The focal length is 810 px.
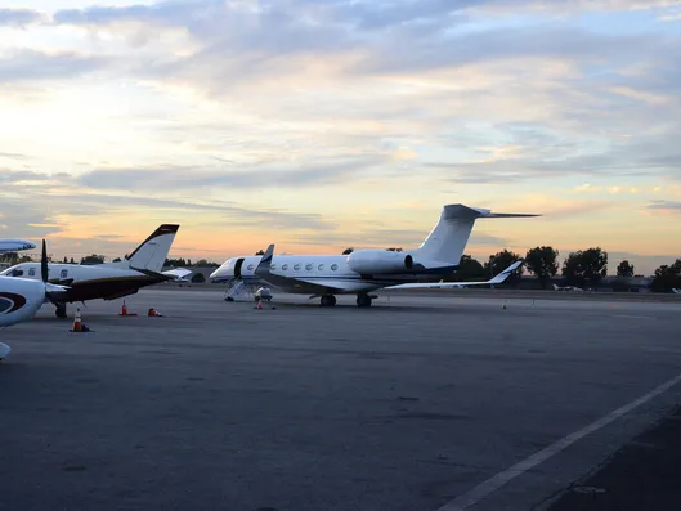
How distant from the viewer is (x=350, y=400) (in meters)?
11.6

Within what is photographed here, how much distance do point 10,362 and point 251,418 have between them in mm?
7650

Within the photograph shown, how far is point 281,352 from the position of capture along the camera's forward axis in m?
18.6

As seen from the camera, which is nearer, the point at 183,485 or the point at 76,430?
the point at 183,485

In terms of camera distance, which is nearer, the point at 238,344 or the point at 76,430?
the point at 76,430

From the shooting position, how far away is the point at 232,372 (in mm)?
14581

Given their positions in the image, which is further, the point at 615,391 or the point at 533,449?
the point at 615,391

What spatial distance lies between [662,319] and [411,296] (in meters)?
37.7

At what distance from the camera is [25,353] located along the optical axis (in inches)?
676

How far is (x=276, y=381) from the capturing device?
1351 centimetres

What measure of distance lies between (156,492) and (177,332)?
17609 millimetres

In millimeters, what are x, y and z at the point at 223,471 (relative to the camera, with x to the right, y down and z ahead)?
(-1059, 1955, 7273)

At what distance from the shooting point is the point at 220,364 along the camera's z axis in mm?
15745

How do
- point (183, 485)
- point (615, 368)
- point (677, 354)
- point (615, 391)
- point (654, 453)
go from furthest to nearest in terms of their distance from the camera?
point (677, 354)
point (615, 368)
point (615, 391)
point (654, 453)
point (183, 485)

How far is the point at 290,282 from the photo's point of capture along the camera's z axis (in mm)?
44766

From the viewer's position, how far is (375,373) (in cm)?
1477

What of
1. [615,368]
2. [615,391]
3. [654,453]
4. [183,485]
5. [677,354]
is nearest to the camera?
[183,485]

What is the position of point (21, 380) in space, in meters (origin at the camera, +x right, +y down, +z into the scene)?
(-5.21, 2.04, 13.07)

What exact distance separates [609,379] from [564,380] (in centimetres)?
95

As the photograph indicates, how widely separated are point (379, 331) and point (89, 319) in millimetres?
11183

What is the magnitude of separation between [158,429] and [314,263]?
121ft

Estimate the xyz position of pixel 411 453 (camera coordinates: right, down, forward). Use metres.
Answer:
(0.72, 2.01, 8.18)

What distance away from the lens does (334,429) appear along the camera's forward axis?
31.0 ft
